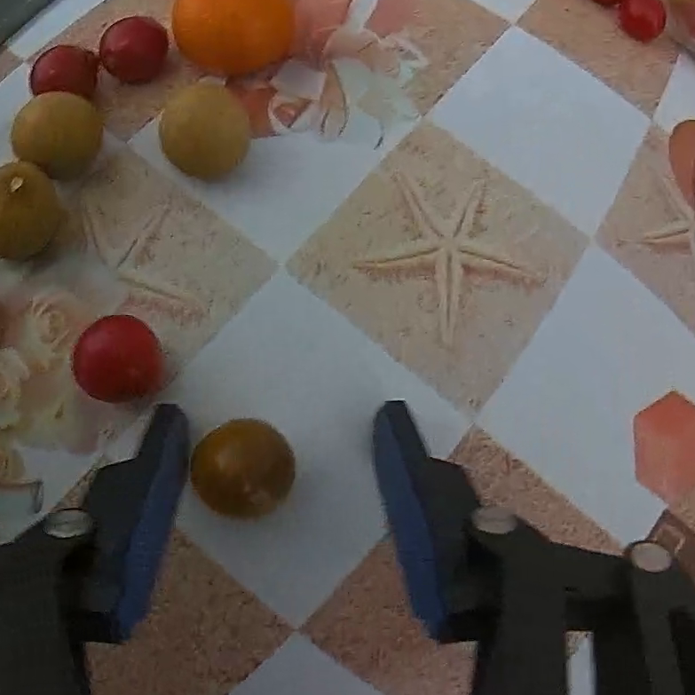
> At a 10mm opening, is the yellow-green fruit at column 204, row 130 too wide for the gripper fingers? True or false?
True
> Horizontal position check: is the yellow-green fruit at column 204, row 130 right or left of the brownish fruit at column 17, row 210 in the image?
Right
